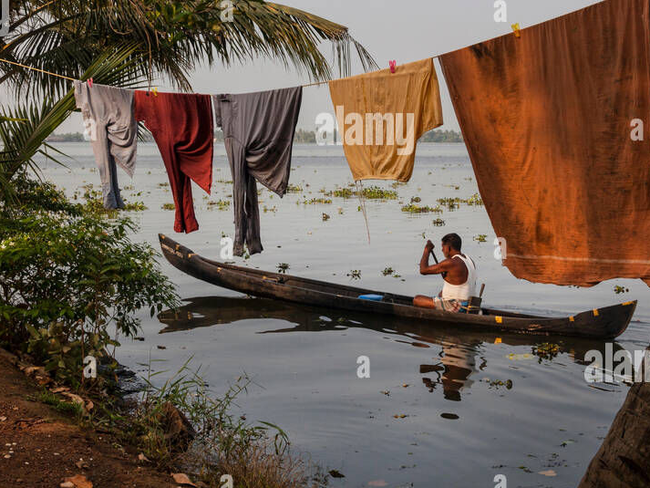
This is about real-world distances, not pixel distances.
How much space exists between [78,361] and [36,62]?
228 inches

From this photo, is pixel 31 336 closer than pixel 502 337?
Yes

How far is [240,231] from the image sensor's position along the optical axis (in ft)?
27.9

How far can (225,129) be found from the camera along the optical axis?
8402 mm

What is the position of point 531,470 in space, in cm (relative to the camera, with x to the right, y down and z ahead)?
(195, 212, 747)

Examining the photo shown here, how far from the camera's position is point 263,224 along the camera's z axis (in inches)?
1059

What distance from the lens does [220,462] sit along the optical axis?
6646mm

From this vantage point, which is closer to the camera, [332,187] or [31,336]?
[31,336]

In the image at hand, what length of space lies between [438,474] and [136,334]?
6942mm

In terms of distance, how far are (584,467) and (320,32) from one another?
7.98 m

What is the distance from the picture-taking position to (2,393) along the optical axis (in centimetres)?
720

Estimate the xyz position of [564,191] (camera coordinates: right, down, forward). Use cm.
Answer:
(162, -36, 517)

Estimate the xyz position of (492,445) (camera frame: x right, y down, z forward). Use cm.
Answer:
(173, 205, 811)

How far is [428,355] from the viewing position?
38.0 ft

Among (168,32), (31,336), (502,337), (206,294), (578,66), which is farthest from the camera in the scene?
(206,294)

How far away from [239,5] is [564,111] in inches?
294

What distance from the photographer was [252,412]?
9.12 m

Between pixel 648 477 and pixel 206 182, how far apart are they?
6249mm

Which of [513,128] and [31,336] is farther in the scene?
[31,336]

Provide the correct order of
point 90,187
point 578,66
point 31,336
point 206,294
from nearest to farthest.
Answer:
point 578,66
point 31,336
point 206,294
point 90,187

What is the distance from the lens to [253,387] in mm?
10117

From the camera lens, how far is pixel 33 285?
8.36 meters

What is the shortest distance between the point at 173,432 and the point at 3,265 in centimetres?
261
